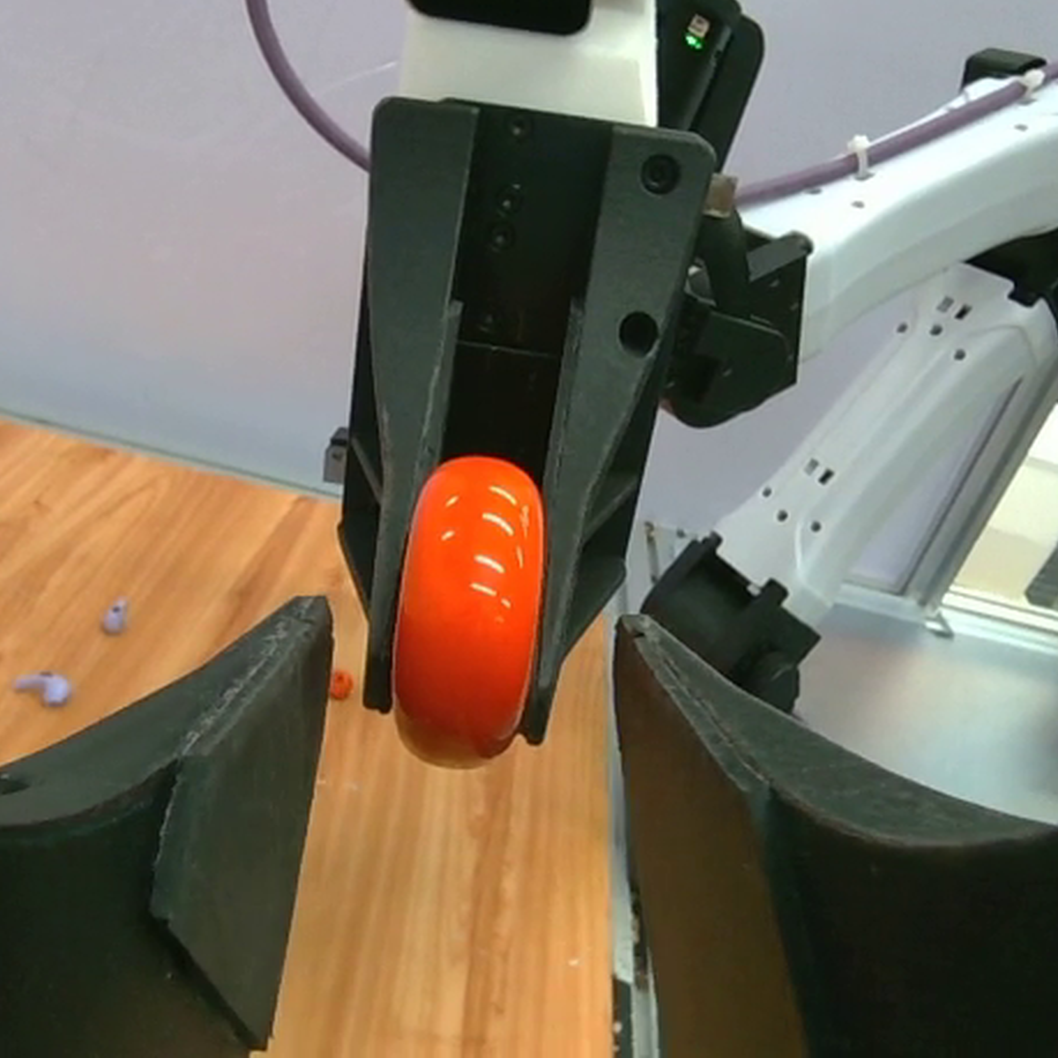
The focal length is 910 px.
width of the case	0.02 m
the case max extent	0.05 m
